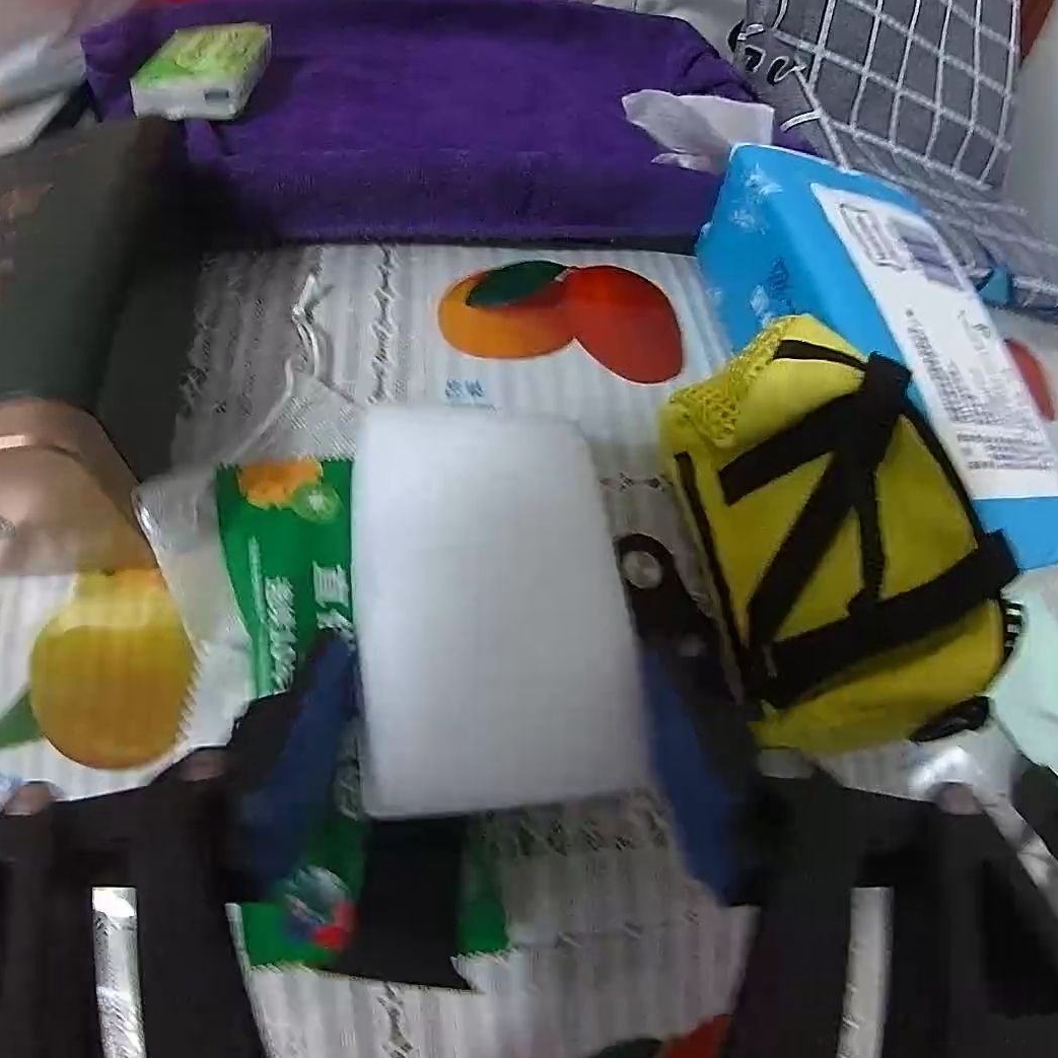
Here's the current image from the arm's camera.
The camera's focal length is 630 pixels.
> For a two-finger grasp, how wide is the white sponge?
roughly 0.053 m
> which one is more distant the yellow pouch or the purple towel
the purple towel
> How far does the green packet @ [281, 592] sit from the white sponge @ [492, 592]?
roughly 0.048 m
